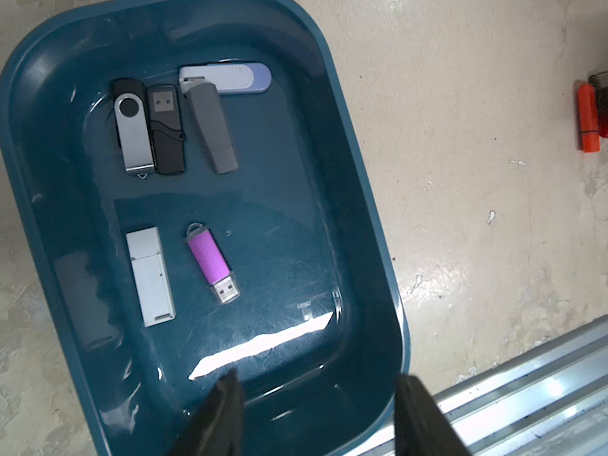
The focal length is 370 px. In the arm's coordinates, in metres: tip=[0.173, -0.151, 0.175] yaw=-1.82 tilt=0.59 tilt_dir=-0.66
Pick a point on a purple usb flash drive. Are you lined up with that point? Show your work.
Purple usb flash drive: pixel (198, 235)
Going straight down, the gripper lands at: (264, 283)
Error right in the picture ≈ -0.043 m
Error up in the picture ≈ 0.032 m
Picture right, in the arm's axes = (cos(yaw), sin(yaw)) = (cos(-1.82), sin(-1.82)) = (-0.247, -0.969)
Picture up, in the arm's axes = (-sin(yaw), cos(yaw)) = (0.969, -0.247)
Move = error right * picture right + error up * picture up = -0.043 * (-0.247, -0.969) + 0.032 * (0.969, -0.247) = (0.042, 0.034) m
Goal = tip + move = (0.173, -0.151) + (0.042, 0.034) = (0.215, -0.117) m
Distance to move = sqrt(0.042^2 + 0.034^2) = 0.054 m
Lined up (within 0.02 m)? 0.054 >= 0.02, so no
